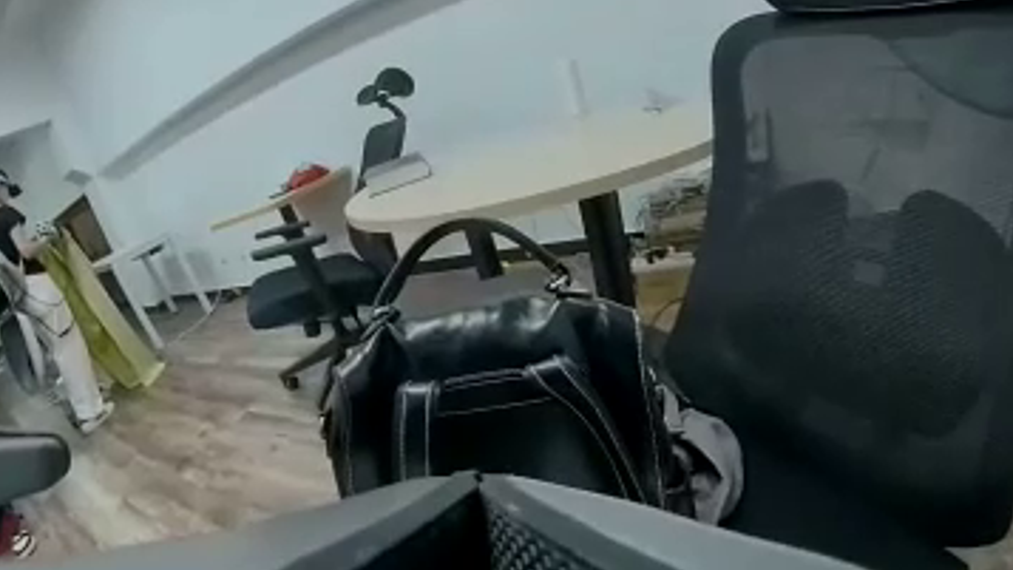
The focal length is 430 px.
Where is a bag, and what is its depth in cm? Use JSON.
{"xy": [540, 387], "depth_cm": 25.9}
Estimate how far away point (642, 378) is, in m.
0.252
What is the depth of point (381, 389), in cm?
27.4
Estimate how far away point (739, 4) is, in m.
1.299
